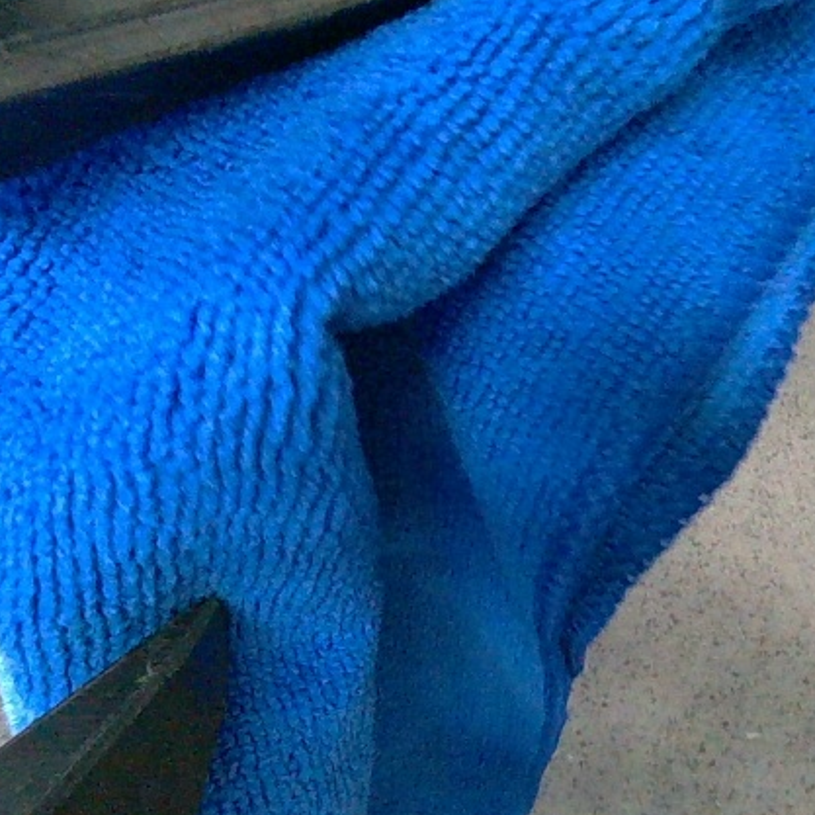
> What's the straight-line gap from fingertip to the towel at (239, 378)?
1.9 in.
